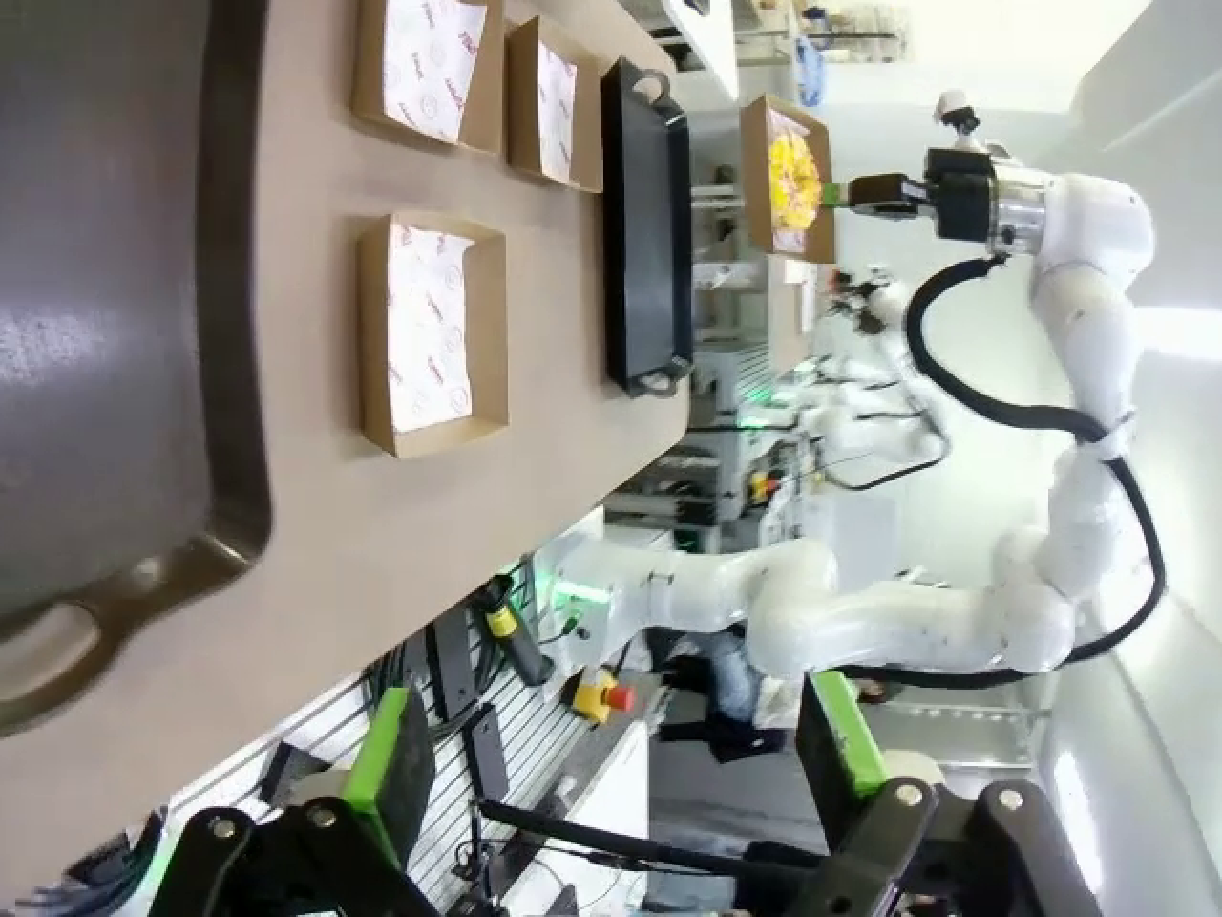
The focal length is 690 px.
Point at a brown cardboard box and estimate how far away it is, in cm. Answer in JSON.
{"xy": [485, 256], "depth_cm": 47.3}
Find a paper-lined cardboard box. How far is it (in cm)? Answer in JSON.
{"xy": [472, 377], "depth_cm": 49.3}
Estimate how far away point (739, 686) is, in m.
3.440
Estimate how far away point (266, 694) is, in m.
0.324
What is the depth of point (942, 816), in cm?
9.1
